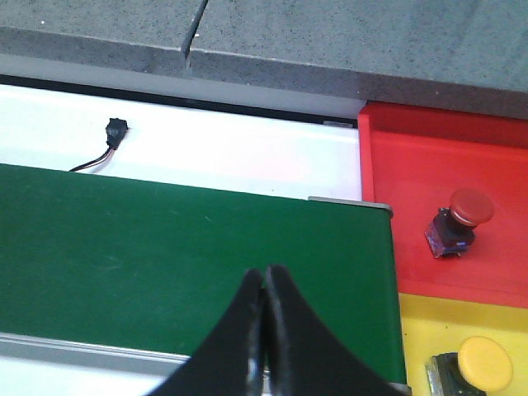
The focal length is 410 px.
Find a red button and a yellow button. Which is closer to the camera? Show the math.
Red button: at (461, 219), depth ≈ 37.2 cm
Yellow button: at (478, 366), depth ≈ 28.6 cm
Compare the depths: 28.6 < 37.2
Closer to the camera: yellow button
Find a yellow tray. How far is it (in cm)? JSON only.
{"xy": [429, 331], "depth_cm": 37.8}
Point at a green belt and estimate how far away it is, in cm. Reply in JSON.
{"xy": [166, 256], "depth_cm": 33.4}
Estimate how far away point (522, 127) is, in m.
0.494
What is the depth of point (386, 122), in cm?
51.5
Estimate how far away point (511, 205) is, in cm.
46.9
